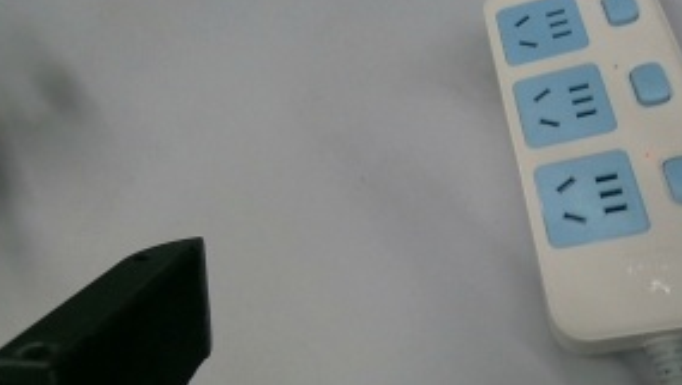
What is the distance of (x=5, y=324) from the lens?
0.989 ft

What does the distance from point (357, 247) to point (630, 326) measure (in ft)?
0.391

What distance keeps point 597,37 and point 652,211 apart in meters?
0.081

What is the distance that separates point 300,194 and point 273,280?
45 mm

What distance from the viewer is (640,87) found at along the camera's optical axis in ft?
0.616

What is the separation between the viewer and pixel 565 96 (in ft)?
0.652

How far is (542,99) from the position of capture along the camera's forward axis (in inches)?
7.96

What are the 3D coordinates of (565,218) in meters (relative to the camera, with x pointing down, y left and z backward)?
(0.009, -0.080, -0.177)

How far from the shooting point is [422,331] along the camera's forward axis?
0.208m

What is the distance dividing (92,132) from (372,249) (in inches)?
8.48

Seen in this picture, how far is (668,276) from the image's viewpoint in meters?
0.156

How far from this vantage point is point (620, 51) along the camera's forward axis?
199 millimetres

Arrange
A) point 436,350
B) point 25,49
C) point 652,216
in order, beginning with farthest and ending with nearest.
point 25,49 > point 436,350 > point 652,216

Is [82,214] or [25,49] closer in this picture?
[82,214]

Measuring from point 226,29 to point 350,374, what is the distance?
0.235m

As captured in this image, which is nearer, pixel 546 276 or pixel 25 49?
pixel 546 276

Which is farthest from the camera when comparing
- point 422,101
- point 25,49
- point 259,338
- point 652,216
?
point 25,49

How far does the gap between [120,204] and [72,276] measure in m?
0.046

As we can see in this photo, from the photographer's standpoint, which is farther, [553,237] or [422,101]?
[422,101]

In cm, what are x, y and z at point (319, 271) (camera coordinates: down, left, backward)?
(3.6, 0.9, -24.0)

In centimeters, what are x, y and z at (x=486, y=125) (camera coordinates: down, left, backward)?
(-3.1, -6.9, -23.9)

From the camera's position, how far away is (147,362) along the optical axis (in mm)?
76

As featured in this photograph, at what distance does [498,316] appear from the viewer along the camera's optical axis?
0.650ft
